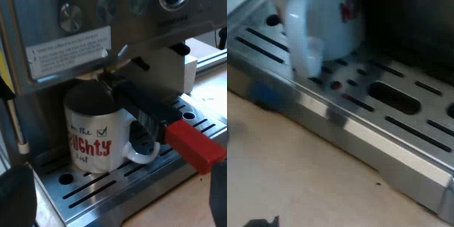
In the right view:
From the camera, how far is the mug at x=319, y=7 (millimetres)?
400 mm
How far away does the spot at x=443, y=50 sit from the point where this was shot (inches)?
17.2 in
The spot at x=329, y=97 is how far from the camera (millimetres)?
425 mm
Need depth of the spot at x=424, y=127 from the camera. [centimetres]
38.7 cm
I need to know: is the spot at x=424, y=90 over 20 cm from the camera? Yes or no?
yes
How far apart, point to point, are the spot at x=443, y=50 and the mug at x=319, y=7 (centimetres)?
12.4 cm
